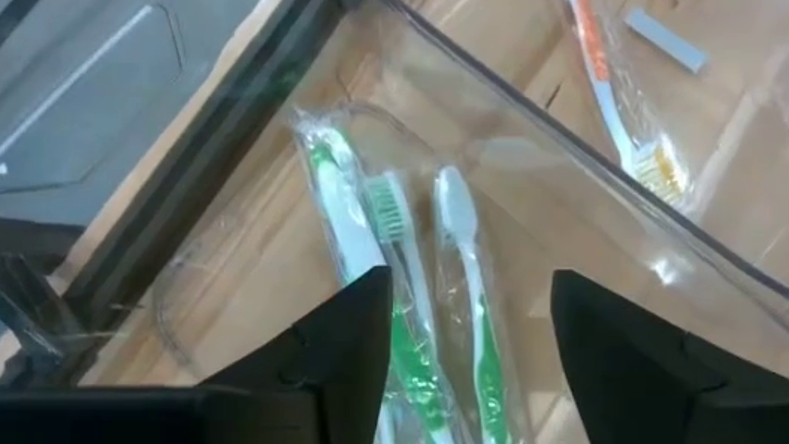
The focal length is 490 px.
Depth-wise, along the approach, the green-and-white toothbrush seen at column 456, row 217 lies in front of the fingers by 9 centimeters.
